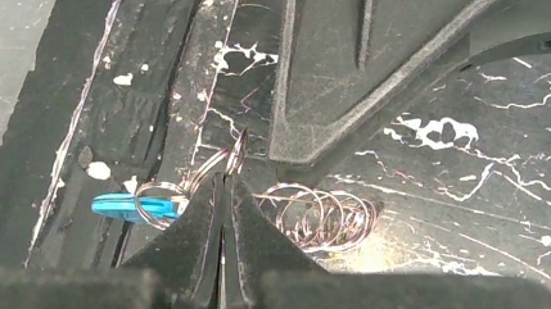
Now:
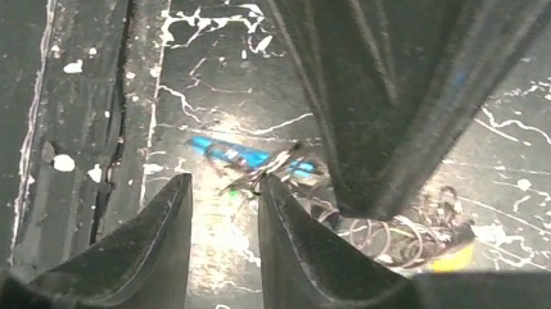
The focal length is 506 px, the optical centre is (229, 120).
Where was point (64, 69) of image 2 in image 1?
[114, 80]
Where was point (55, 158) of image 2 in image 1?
[91, 164]
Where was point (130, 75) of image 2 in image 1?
[176, 95]
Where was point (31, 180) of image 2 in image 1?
[61, 183]
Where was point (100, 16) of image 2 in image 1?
[157, 36]
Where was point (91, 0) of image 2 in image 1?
[150, 21]
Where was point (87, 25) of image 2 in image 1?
[143, 42]
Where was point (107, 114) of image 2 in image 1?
[151, 129]
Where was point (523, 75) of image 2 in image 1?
[546, 142]
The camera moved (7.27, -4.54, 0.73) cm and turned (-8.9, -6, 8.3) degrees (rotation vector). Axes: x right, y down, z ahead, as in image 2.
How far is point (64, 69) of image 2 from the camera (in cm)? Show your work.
Same point in image 1: (114, 80)
Lens distortion: small
Without the rotation = (114, 80) rotated by (8.9, 6, -8.3) degrees = (156, 14)
Shift in x = 156 − 64 = 92 px
Pixels from centre = 156 − 229 = -73 px
Depth = (focal length × move right − pixels from centre × move ahead) / shift = (506 × 7.27 − (-73) × 0.73) / 92 = (3678.62 − (-53.29)) / 92 = 3731.91 / 92 = 40.6 cm
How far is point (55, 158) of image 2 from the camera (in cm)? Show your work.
Same point in image 1: (91, 164)
Lens distortion: small
Without the rotation = (91, 164) rotated by (8.9, 6, -8.3) degrees = (149, 101)
Shift in x = 149 − 55 = 94 px
Pixels from centre = 149 − 229 = -80 px
Depth = (focal length × move right − pixels from centre × move ahead) / shift = (506 × 7.27 − (-80) × 0.73) / 94 = (3678.62 − (-58.4)) / 94 = 3737.02 / 94 = 39.8 cm
